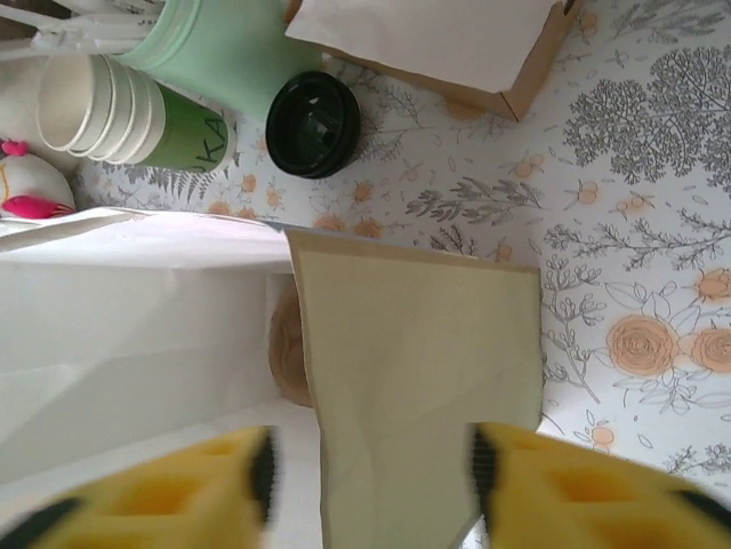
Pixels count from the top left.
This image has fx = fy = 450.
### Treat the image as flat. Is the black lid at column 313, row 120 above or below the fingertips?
above

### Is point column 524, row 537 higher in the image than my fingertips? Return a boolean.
false

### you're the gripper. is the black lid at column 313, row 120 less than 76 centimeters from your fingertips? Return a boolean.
true

